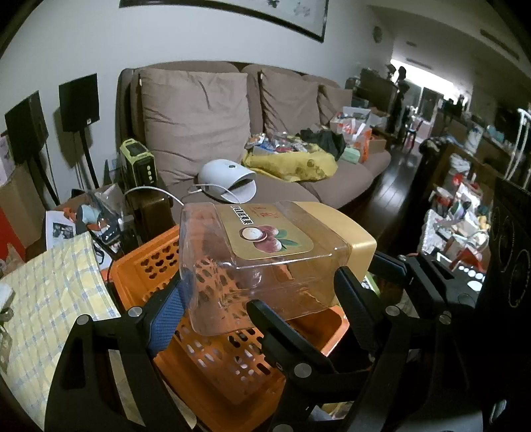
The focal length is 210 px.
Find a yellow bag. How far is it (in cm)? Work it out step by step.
Pixel: (314, 165)
Opposite edges: (288, 152), (291, 182)
Apparent size = sqrt((291 - 288)**2 + (182 - 152)**2) = 30 px
Actual size ~ 13.4 cm
Depth = focal length * actual size / apparent size = 210 * 13.4 / 30 = 93.8 cm
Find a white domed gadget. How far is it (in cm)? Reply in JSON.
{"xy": [224, 173], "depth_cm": 67.1}
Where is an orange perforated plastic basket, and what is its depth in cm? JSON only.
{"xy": [222, 377], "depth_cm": 23.8}
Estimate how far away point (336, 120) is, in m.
1.299
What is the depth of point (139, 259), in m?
0.317
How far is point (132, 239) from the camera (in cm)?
44.3
